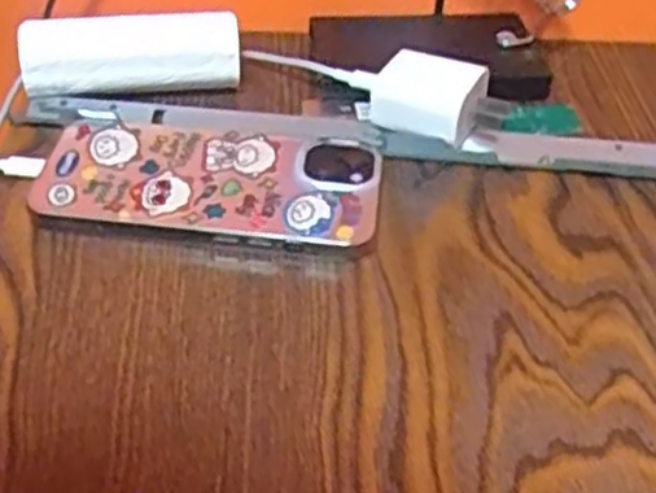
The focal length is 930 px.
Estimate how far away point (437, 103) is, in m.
0.407
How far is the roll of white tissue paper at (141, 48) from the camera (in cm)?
45.4
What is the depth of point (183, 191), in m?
0.385
